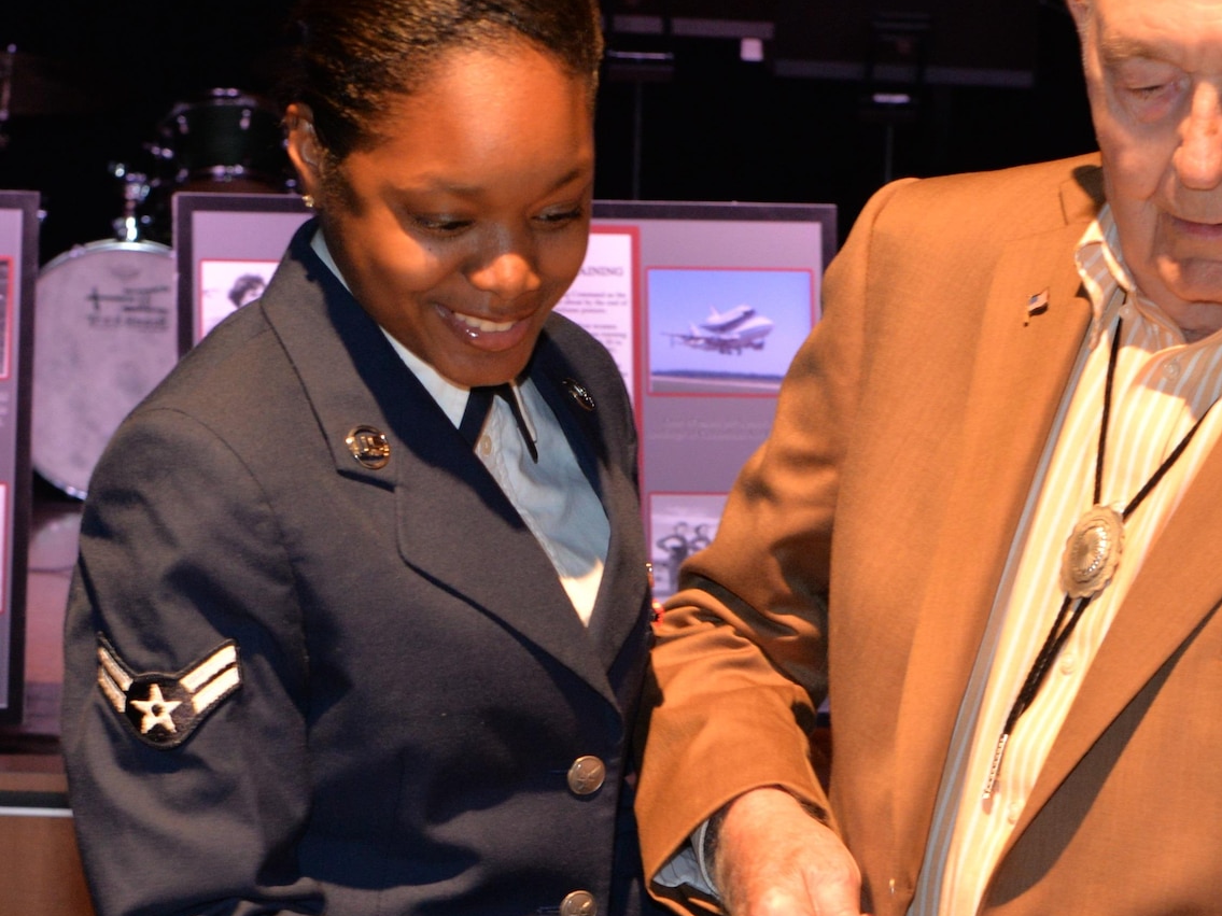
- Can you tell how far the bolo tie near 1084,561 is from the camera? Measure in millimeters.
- around 1857 mm
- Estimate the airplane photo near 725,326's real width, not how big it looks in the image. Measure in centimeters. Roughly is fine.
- around 14 cm
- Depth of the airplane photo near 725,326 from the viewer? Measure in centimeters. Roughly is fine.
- around 309 cm
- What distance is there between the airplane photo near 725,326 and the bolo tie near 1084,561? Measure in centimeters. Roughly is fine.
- around 129 cm
